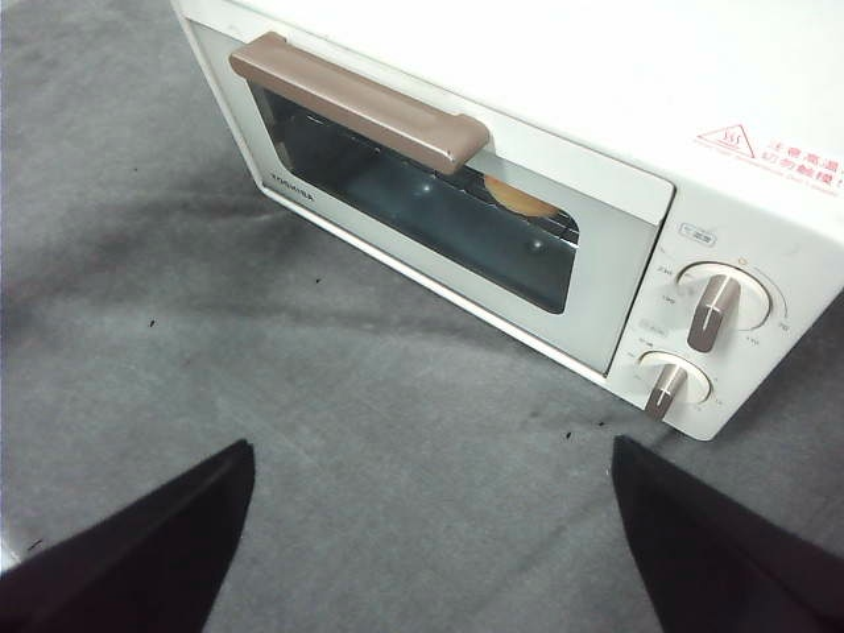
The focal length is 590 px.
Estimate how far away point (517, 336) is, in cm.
38.2
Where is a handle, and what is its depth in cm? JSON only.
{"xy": [441, 139], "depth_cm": 24.9}
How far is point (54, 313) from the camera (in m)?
0.46
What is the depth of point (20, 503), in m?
0.38
